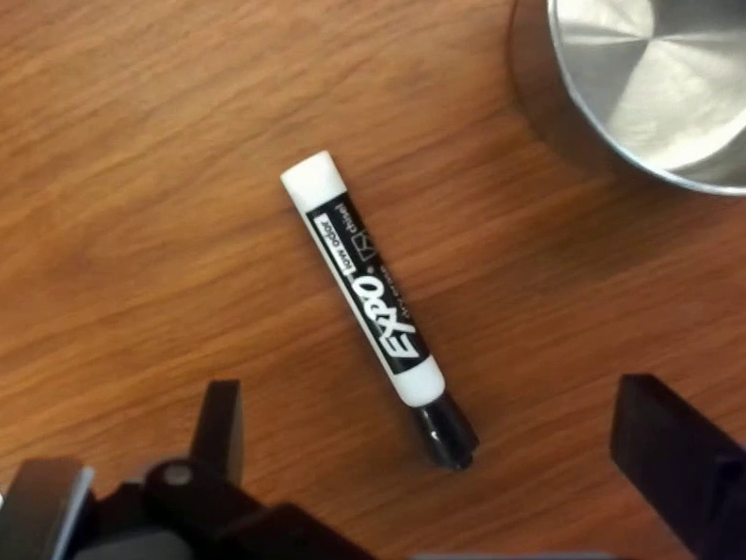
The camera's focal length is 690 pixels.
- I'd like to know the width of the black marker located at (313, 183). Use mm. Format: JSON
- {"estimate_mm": 16}
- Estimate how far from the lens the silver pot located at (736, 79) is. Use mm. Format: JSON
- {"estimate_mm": 223}
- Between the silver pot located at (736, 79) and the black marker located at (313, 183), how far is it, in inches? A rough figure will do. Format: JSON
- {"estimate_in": 6}
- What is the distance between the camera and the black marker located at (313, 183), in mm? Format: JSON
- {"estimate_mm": 227}
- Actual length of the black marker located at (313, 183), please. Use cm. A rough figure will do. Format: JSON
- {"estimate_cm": 12}
